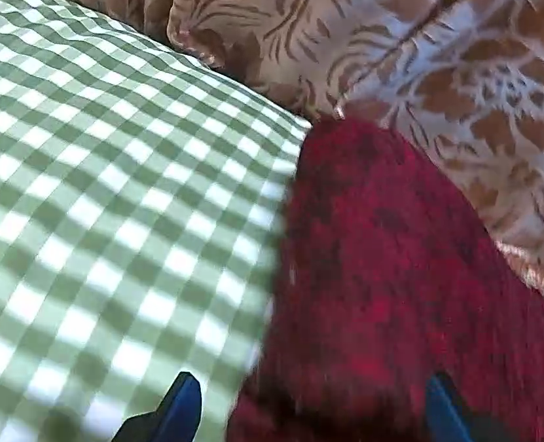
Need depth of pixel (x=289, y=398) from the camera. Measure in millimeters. 134 mm
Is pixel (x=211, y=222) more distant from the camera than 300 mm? No
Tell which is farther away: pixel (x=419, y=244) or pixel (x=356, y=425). Pixel (x=419, y=244)
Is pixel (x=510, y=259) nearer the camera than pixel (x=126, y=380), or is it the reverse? Pixel (x=126, y=380)
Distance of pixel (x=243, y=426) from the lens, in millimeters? 146 mm
